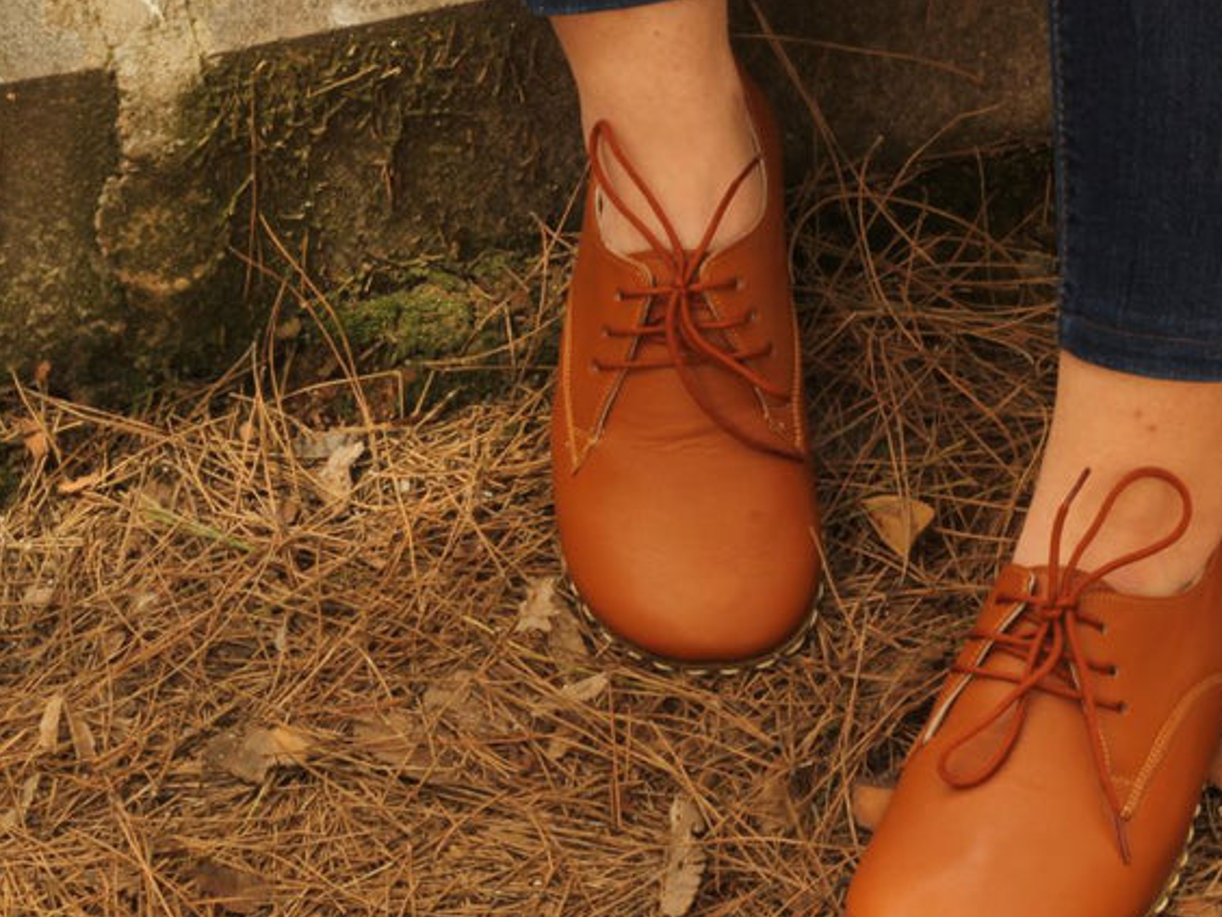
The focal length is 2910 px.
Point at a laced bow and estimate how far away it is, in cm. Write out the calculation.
Position in the image: (1054, 647)
Opposite edges: (980, 783), (1129, 473)
Size in the image = sqrt((1129 - 980)**2 + (783 - 473)**2) = 344 px
True size ~ 13.1 cm
Distance from the camera = focal length * true size / size in the image = 2910 * 13.1 / 344 = 110.8 cm
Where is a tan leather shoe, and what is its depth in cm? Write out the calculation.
Position in the image: (683, 423)
Opposite edges: (698, 664), (750, 85)
Size in the image = sqrt((750 - 698)**2 + (664 - 85)**2) = 581 px
True size ~ 23.5 cm
Distance from the camera = focal length * true size / size in the image = 2910 * 23.5 / 581 = 117.7 cm
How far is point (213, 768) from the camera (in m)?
1.163
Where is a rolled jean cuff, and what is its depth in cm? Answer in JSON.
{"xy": [1166, 350], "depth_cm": 103.6}
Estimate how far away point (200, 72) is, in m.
1.227
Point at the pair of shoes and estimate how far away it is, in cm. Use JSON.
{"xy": [739, 579], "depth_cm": 116.7}
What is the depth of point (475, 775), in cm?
115.8
